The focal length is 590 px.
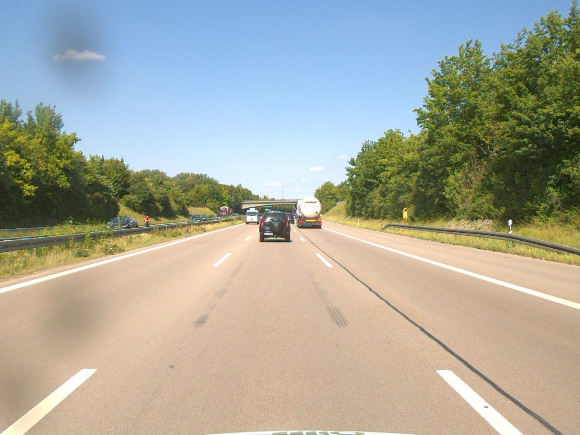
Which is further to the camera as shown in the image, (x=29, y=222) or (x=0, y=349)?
(x=29, y=222)

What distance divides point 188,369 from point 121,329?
8.13ft

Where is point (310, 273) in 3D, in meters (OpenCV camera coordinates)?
(0.55, 1.41, 15.38)

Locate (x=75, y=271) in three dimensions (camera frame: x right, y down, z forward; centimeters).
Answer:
(-582, 140, 1590)

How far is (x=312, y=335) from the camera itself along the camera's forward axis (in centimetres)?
751

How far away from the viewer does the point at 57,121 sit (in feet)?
253

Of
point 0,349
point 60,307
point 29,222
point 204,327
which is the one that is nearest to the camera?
point 0,349

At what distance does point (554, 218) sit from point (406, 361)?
88.2 ft

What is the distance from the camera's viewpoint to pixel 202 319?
341 inches

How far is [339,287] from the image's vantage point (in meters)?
12.6

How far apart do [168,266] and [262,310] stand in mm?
8493

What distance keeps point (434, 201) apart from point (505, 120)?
1399 cm

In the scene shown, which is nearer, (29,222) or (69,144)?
(29,222)

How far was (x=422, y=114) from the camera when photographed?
5194 cm

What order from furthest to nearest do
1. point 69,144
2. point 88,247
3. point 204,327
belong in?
point 69,144 → point 88,247 → point 204,327

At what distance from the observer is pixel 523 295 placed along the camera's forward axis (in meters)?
11.4

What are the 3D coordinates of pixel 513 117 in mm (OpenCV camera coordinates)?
(14263, -6074, 37328)

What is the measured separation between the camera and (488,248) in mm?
26877

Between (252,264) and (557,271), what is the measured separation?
880cm

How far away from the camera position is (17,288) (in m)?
12.3

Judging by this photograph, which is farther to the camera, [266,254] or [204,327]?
[266,254]

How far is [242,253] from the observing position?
23.4 metres

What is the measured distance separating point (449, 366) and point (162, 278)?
9482mm
